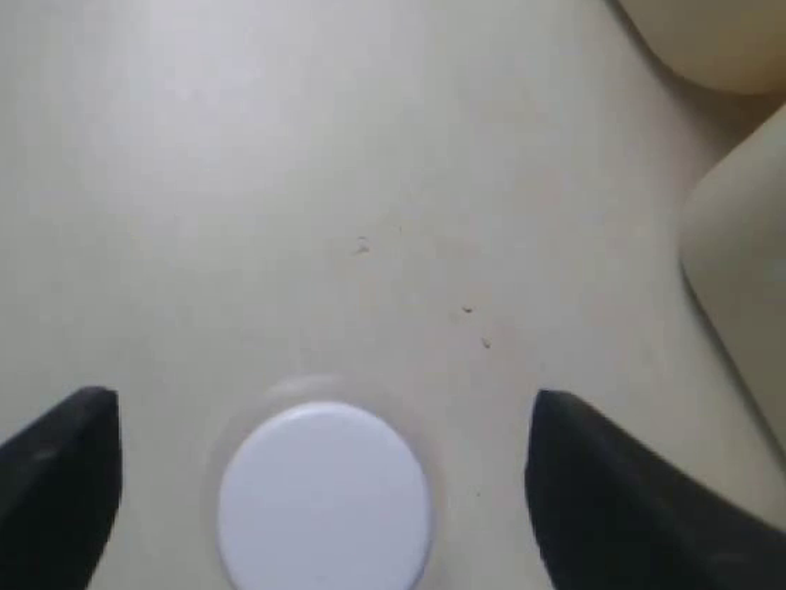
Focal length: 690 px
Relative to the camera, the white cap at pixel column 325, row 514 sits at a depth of 5 inches.
